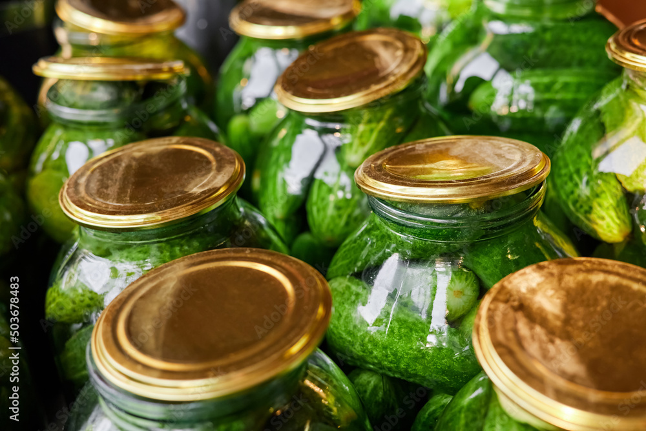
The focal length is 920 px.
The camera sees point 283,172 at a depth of 507 millimetres.
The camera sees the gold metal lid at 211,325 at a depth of 338 millimetres.
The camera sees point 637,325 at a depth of 323 millimetres.
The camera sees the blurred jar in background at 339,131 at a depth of 485 millimetres.
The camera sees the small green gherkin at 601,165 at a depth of 429 millimetres.
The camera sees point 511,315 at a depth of 330 millimetres.
